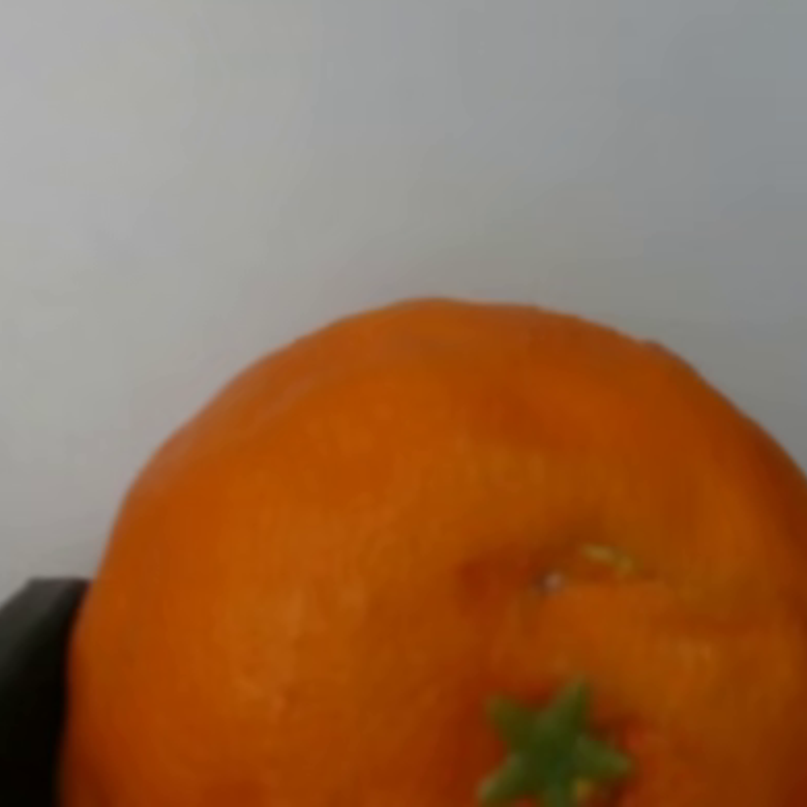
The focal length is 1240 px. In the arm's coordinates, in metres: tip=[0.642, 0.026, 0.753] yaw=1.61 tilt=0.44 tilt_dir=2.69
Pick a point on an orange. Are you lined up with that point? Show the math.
Orange: pixel (487, 559)
Where the gripper would land: (490, 639)
Offset right in the image ≈ -0.006 m
Offset up in the image ≈ 0.013 m
Image right, in the arm's axes = (cos(yaw), sin(yaw)) = (cos(1.61), sin(1.61)) = (-0.039, 0.999)
Image up, in the arm's axes = (-sin(yaw), cos(yaw)) = (-0.999, -0.039)
Move = offset right × image right + offset up × image up = -0.006 × (-0.039, 0.999) + 0.013 × (-0.999, -0.039) = (-0.013, -0.007) m
Target = tip + move = (0.642, 0.026) + (-0.013, -0.007) = (0.629, 0.019) m
Length of the move = √((-0.013)² + (-0.007)²) = 0.015 m
Lined up (within 0.02 m)? 0.015 < 0.02, so yes
